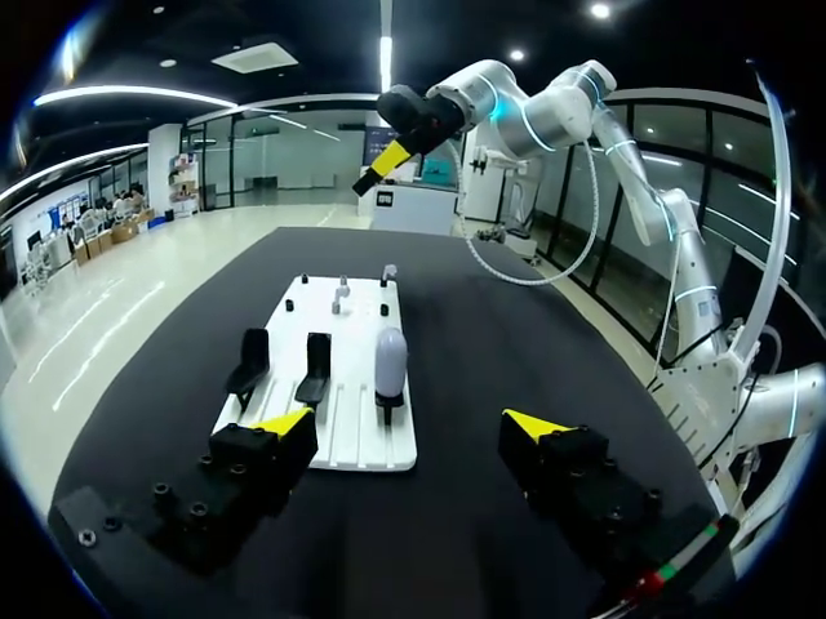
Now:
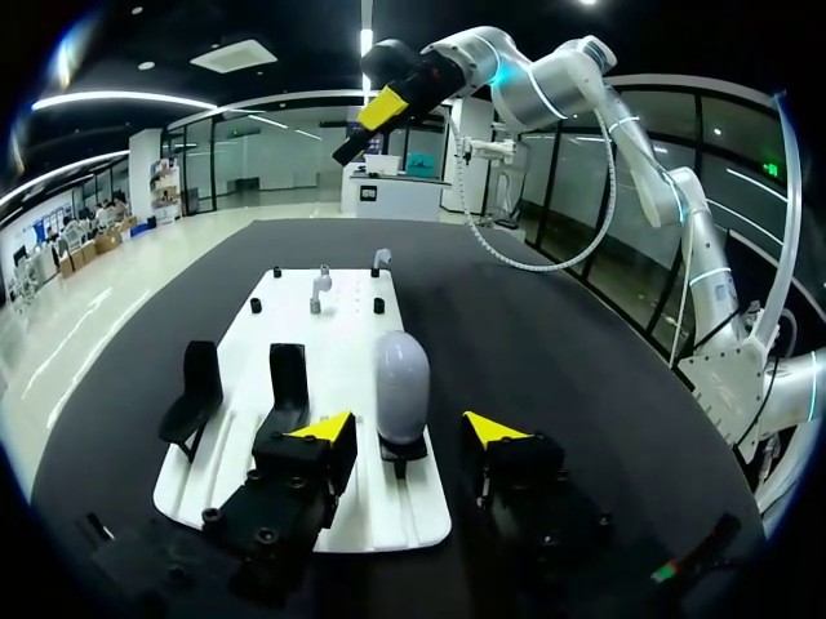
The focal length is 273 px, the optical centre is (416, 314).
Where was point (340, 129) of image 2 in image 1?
[358, 132]
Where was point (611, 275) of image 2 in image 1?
[619, 287]
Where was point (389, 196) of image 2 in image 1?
[404, 202]
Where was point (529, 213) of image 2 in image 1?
[542, 223]
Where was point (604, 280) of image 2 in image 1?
[612, 292]
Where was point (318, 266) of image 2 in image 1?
[338, 275]
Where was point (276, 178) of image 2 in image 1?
[294, 178]
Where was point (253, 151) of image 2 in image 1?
[272, 150]
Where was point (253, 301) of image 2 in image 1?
[287, 301]
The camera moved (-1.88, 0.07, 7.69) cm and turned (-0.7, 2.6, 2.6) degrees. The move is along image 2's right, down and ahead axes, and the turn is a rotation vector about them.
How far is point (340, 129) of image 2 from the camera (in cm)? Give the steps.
In image 1: (358, 132)
Lens distortion: too large to triangulate
Estimated depth ≈ 386.3 cm
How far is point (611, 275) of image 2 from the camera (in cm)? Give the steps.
In image 1: (619, 287)
Lens distortion: too large to triangulate
Estimated depth ≈ 204.9 cm
